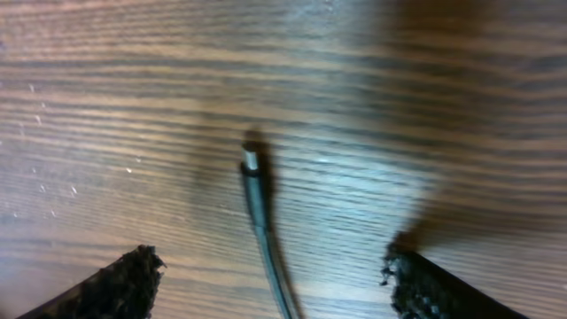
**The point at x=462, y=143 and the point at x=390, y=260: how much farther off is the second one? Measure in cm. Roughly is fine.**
3 cm

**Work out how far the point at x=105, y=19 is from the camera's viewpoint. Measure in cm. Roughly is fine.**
8 cm

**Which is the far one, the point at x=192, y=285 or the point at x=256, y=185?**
the point at x=192, y=285

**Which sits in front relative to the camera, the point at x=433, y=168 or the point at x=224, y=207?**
the point at x=433, y=168

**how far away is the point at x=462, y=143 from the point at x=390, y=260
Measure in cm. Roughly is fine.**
5 cm

